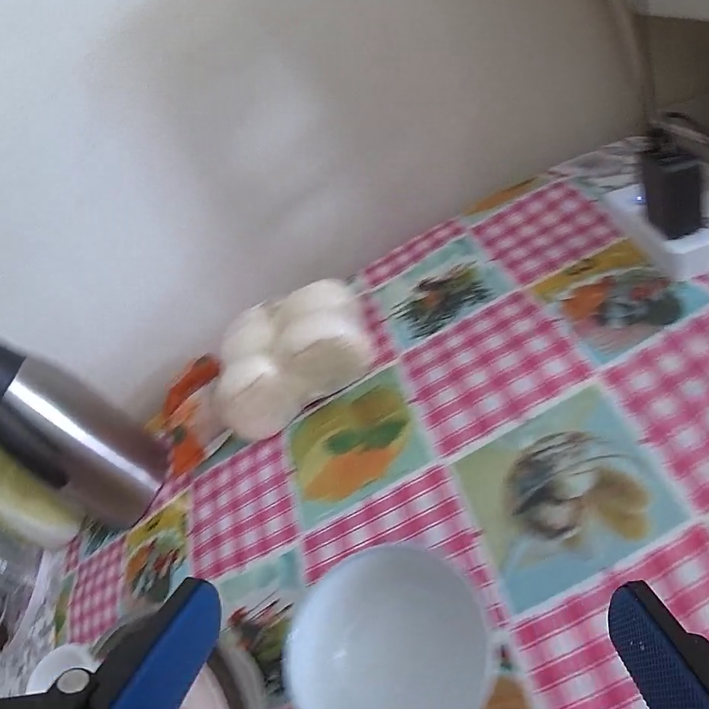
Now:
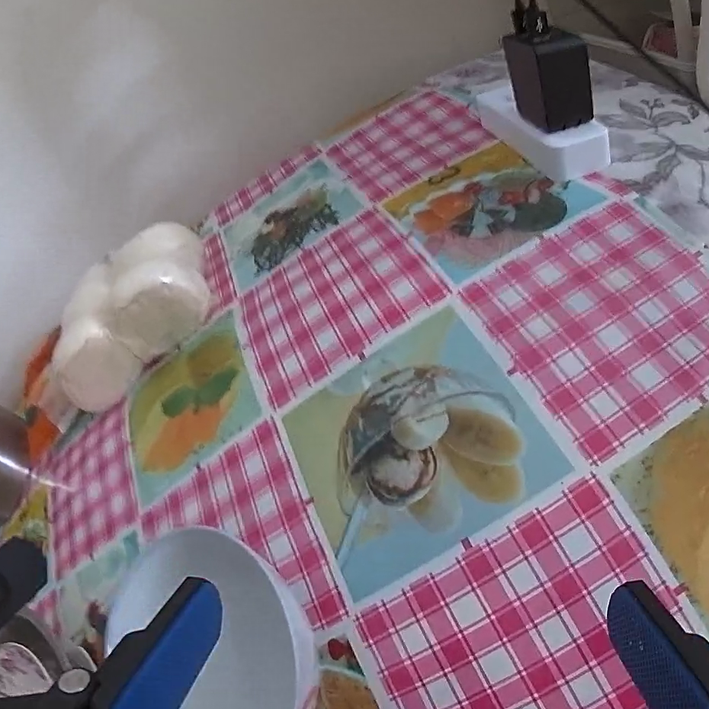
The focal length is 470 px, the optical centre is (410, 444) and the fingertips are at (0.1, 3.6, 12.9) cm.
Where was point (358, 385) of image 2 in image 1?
[519, 443]
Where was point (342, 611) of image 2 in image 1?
[501, 622]
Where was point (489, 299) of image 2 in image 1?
[626, 381]
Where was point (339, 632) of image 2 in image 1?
[497, 639]
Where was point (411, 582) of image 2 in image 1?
[562, 599]
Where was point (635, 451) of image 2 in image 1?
out of view
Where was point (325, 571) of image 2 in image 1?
[489, 590]
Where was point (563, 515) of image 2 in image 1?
[679, 552]
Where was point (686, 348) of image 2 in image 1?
out of view
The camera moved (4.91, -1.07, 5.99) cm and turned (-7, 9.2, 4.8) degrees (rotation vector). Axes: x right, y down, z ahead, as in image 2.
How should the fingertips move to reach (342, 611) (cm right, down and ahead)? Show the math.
In image 1: (501, 622)
Lens distortion: too large to triangulate
Depth by eye ~ 20.3 cm
Right of the camera ~ -3.1 cm
Down from the camera ~ 7.6 cm
Offset = (right, down, depth) - fingertips = (-3.1, 7.6, 20.3) - (0.1, 3.6, 12.9) = (-3.2, 4.0, 7.4) cm
Would the fingertips close on that exact spot? no
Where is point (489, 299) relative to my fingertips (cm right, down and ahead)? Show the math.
In image 1: (626, 381)
Lens distortion: too large to triangulate
Depth by eye ~ 24.2 cm
Right of the camera ~ 4.3 cm
Down from the camera ~ -7.8 cm
Offset = (right, down, depth) - fingertips = (4.3, -7.8, 24.2) - (0.1, 3.6, 12.9) = (4.2, -11.4, 11.3) cm
Would the fingertips close on that exact spot? no
